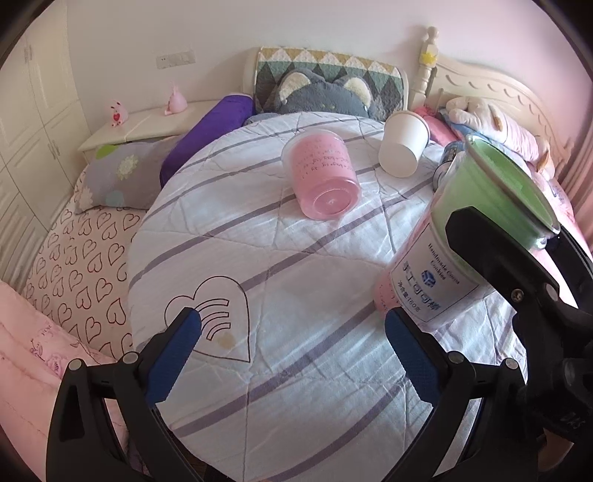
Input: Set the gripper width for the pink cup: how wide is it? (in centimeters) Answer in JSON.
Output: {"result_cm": 5.7}
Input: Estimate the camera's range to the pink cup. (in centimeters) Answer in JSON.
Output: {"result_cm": 17.4}
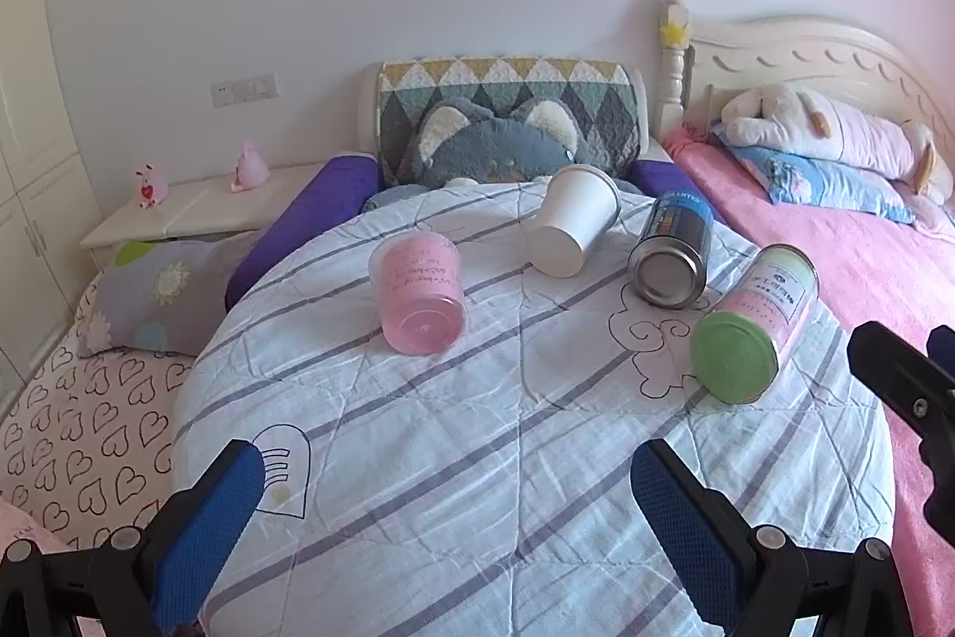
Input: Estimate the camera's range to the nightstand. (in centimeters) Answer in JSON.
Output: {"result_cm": 118.9}
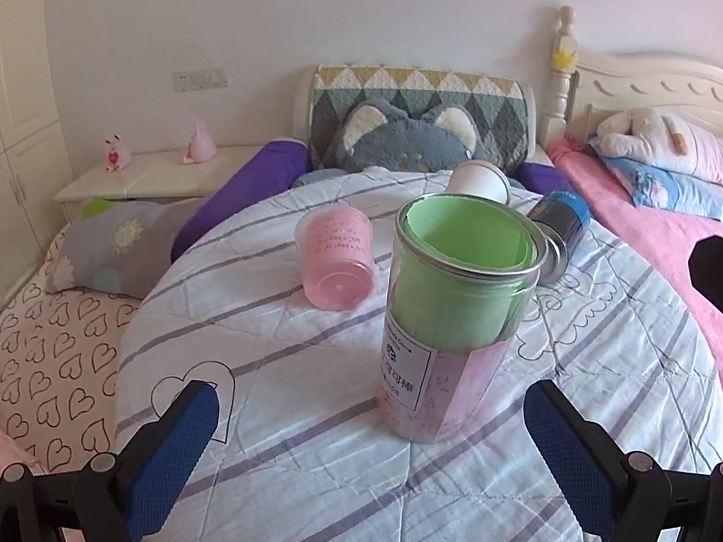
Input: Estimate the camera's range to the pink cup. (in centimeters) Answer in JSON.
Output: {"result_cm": 26.8}
